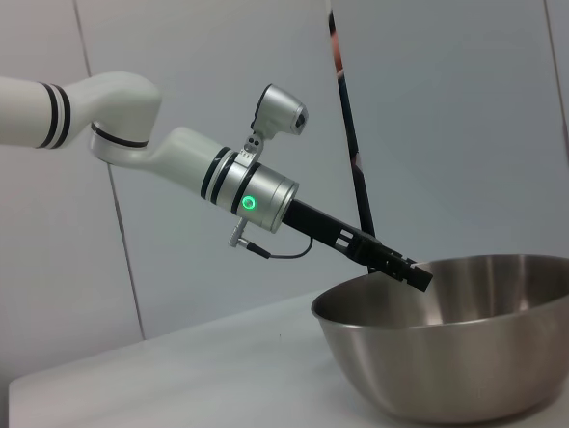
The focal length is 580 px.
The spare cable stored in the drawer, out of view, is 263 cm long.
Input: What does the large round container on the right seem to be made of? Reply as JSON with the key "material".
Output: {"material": "metal"}
Input: Which one is closer up, the bowl at (462, 355) or pixel (288, 424)?
Output: the bowl at (462, 355)
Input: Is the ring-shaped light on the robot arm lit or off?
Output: Lit, glowing green
Input: In this picture, how far from the camera is pixel (143, 350) (millimeters)?
Output: 831 millimeters
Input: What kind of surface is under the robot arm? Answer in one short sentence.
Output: It is a plain white surface, like a tabletop.
Input: I want to know how far pixel (288, 424) is from the bowl at (462, 355). [millimeters]
Output: 175 millimeters
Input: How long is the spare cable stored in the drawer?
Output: 263 cm
